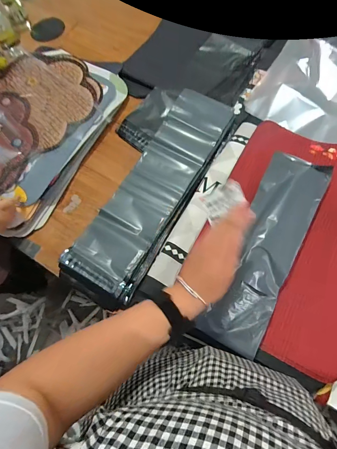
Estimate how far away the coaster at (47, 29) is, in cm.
101.3
